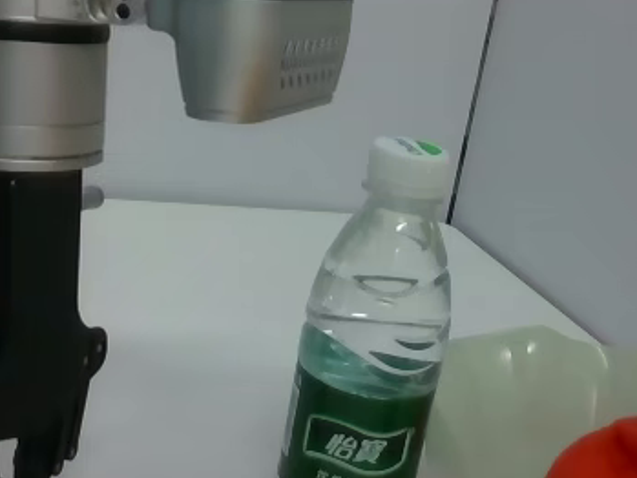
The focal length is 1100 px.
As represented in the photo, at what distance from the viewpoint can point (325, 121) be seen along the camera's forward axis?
914 mm

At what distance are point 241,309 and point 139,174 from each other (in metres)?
0.219

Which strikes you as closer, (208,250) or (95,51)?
(95,51)

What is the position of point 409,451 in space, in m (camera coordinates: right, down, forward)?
(0.037, 0.087, 0.452)

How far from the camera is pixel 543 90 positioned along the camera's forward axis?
849 mm

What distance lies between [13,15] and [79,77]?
2.8 cm

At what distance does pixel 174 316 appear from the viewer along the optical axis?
2.234 ft

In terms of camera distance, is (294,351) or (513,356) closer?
(513,356)

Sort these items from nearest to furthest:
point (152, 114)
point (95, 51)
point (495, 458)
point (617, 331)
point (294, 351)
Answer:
point (95, 51) → point (495, 458) → point (294, 351) → point (617, 331) → point (152, 114)

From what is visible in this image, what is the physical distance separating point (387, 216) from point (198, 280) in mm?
334

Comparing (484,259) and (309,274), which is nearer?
(309,274)

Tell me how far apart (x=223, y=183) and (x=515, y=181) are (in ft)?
0.780

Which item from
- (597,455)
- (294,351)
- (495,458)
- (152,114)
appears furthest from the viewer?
(152,114)

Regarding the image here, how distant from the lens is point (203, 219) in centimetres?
86.2

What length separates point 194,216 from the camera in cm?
86.7

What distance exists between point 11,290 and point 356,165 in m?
0.598

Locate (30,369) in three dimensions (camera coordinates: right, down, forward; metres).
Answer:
(-0.095, 0.043, 0.372)

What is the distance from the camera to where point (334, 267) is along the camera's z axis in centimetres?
44.1

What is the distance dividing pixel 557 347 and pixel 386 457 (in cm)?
18.9

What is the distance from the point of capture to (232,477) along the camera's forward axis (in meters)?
0.520

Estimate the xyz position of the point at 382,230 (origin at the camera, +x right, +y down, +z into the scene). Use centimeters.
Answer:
(2.5, -0.3, 43.4)

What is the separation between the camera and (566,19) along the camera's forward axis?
2.696 feet

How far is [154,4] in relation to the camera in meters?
0.342
